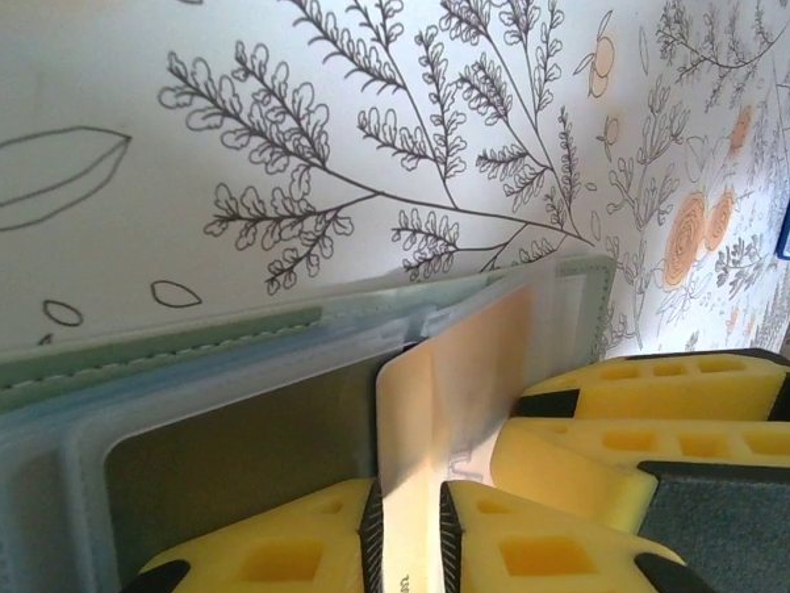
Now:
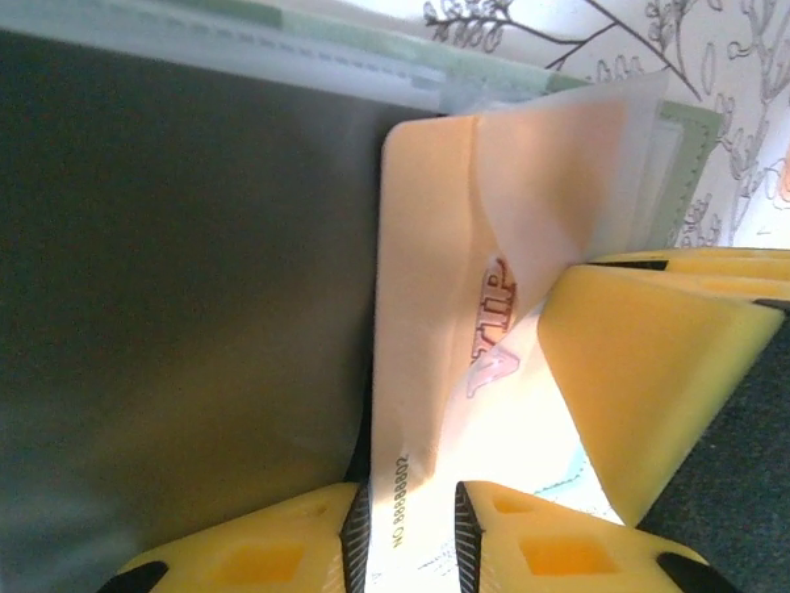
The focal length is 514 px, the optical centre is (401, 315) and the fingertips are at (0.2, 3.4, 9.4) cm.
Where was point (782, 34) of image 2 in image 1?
[642, 187]
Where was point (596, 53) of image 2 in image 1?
[516, 245]
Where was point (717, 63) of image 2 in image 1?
[600, 220]
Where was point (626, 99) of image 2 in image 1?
[530, 280]
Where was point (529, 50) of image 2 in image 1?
[471, 261]
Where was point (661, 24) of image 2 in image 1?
[558, 212]
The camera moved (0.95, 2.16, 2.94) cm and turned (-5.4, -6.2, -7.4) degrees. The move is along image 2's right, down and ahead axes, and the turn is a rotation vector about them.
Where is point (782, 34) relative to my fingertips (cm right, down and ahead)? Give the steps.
In image 1: (642, 187)
Lens distortion: small
Corrected for the turn = (642, 187) rotated by (5.4, 6.2, 7.4) degrees = (741, 164)
Disparity in y = 164 - 34 = 130 px
Pixels from centre = 164 - 315 = -151 px
Depth = (focal length × move down - pixels from centre × move ahead) / disparity = (514 × 2.16 - (-151) × 2.94) / 130 = (1110.24 - (-443.94)) / 130 = 1554.18 / 130 = 12.0 cm
Right of the camera = (x - centre x) × depth / focal length = (782 - 401) × 12.0 / 514 = 8.9 cm
Down from the camera = (y - centre y) × depth / focal length = (34 - 315) × 12.0 / 514 = -6.6 cm
Offset = (right, down, depth) - fingertips = (8.9, -6.6, 12.0) - (0.2, 3.4, 9.4) = (8.7, -10.0, 2.6) cm
Between the fingers? no
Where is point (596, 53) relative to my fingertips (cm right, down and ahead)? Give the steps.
In image 1: (516, 245)
Lens distortion: small
Corrected for the turn = (516, 245) rotated by (5.4, 6.2, 7.4) degrees = (590, 212)
Disparity in y = 212 - 53 = 159 px
Pixels from centre = 212 - 315 = -103 px
Depth = (focal length × move down - pixels from centre × move ahead) / disparity = (514 × 2.16 - (-103) × 2.94) / 159 = (1110.24 - (-302.82)) / 159 = 1413.06 / 159 = 8.9 cm
Right of the camera = (x - centre x) × depth / focal length = (596 - 401) × 8.9 / 514 = 3.4 cm
Down from the camera = (y - centre y) × depth / focal length = (53 - 315) × 8.9 / 514 = -4.5 cm
Offset = (right, down, depth) - fingertips = (3.4, -4.5, 8.9) - (0.2, 3.4, 9.4) = (3.2, -7.9, -0.5) cm
Between the fingers? no
